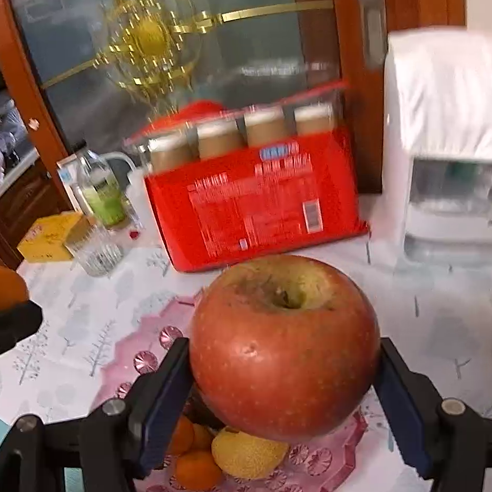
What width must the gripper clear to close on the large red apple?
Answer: A grasp on the large red apple requires a jaw opening of about 6.0 centimetres.
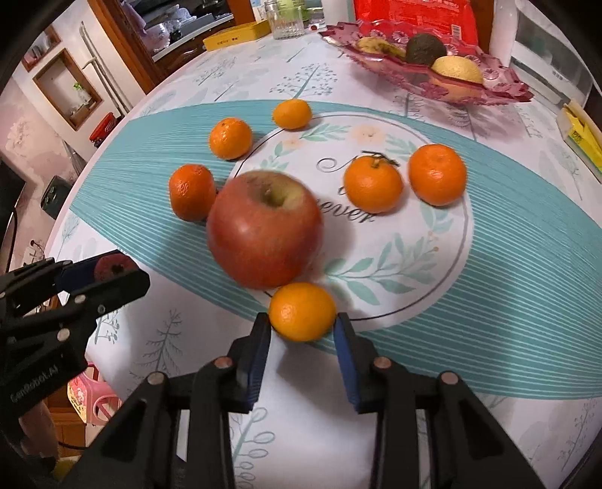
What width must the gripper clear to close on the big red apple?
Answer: A grasp on the big red apple requires a jaw opening of about 6.0 centimetres.
